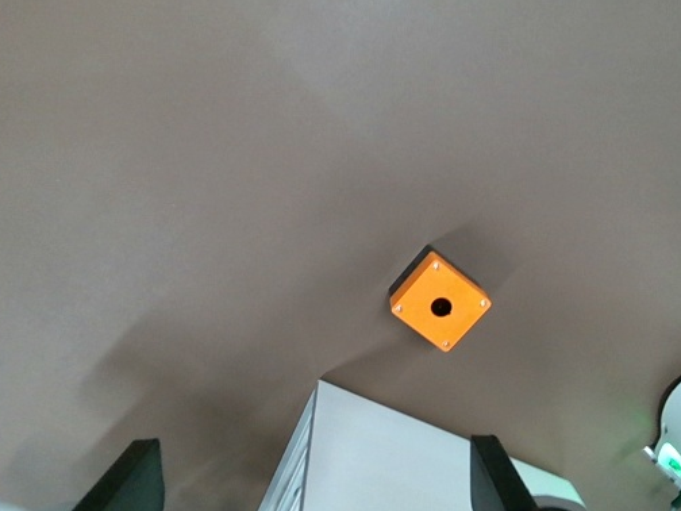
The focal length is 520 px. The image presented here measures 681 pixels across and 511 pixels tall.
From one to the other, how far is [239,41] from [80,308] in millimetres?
359

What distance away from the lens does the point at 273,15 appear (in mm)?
519

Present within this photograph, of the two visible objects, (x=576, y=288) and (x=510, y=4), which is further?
(x=576, y=288)

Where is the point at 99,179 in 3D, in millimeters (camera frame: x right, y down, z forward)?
(-264, -83, 574)

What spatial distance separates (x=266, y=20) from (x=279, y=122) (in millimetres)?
99

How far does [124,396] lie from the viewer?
65.2cm

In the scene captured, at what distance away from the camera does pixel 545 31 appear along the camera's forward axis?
20.19 inches

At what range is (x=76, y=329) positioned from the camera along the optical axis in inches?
24.71

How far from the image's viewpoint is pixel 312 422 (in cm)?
53.8

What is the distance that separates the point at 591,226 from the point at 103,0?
0.56 m

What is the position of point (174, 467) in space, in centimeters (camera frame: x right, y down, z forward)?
(-21.5, 27.6, 68.1)

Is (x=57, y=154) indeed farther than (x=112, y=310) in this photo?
No

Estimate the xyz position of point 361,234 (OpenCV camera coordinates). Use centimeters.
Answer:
(2.3, -2.3, 58.1)

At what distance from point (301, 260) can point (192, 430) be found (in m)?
0.27

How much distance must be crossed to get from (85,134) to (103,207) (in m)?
0.08

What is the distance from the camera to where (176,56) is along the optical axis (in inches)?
21.04

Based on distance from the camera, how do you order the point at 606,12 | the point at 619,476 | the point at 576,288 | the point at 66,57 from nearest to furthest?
the point at 606,12
the point at 66,57
the point at 576,288
the point at 619,476

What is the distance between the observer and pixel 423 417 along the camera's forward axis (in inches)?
25.39

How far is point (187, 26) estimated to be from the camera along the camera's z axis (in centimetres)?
52.6

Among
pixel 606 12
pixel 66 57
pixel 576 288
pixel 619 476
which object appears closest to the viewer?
pixel 606 12

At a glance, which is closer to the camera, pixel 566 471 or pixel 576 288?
pixel 576 288

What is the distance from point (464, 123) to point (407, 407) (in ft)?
1.12

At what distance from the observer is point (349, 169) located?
56.1 cm
